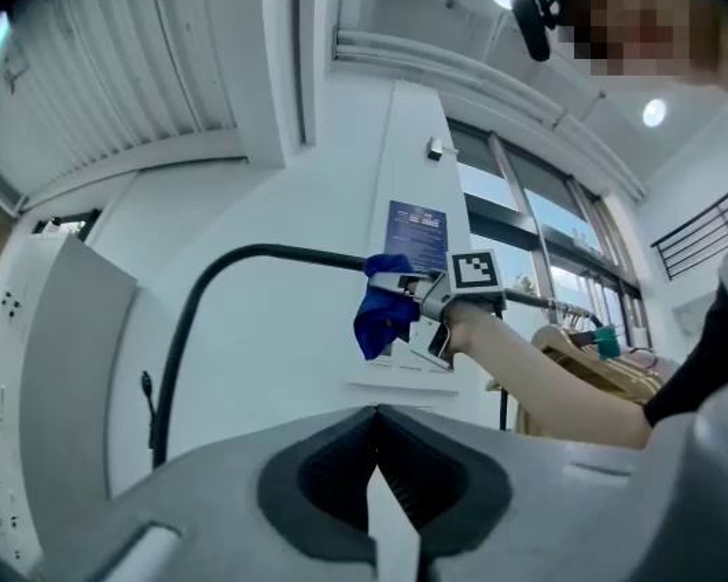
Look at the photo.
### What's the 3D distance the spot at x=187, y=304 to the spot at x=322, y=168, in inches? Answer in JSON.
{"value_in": 42.1}

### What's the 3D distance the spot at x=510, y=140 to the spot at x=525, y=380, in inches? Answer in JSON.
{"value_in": 142.0}

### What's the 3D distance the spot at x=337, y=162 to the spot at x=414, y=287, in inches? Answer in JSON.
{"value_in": 44.6}

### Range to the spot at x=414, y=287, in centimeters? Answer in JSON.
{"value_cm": 27.6}

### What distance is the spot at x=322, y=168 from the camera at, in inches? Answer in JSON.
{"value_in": 42.4}

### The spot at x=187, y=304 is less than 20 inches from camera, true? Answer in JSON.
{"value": true}

